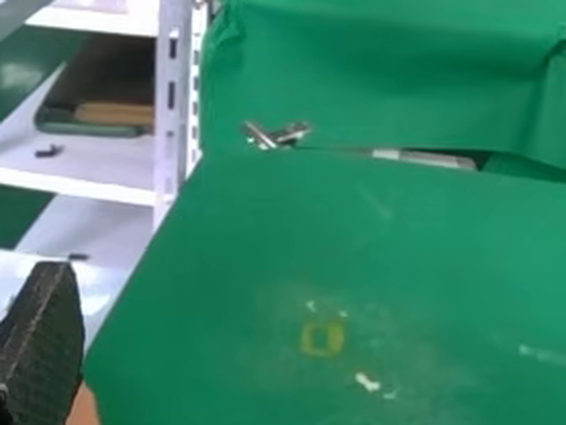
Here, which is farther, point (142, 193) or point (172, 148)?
point (142, 193)

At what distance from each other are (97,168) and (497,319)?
1.073 m

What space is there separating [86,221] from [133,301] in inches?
43.64

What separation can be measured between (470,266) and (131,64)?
1282mm

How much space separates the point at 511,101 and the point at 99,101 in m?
0.809

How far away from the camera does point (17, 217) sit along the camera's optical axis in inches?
78.64

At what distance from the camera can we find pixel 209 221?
0.763 metres

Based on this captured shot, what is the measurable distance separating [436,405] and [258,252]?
207 millimetres

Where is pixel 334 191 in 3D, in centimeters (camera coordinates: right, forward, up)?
(4.7, 81.9, 1.9)

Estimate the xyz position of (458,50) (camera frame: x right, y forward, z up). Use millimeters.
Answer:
(255, 1290, 235)

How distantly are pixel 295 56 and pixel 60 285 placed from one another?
1.199 m

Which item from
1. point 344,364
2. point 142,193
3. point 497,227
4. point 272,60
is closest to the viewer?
point 344,364

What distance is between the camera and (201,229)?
0.754 metres

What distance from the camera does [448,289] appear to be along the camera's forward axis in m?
0.706

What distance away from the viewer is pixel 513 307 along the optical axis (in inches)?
27.22

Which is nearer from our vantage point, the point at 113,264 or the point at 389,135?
the point at 389,135

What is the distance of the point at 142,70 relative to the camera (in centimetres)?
184.8

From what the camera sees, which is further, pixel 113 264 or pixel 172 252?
pixel 113 264

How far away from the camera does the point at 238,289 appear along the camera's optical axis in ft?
2.260

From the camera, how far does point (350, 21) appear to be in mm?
1278

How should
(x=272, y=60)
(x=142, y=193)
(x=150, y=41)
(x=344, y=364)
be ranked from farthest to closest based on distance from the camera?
(x=150, y=41) → (x=142, y=193) → (x=272, y=60) → (x=344, y=364)

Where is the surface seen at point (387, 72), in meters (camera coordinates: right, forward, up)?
(0.155, 1.320, 0.207)

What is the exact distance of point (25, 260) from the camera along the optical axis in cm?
87.1
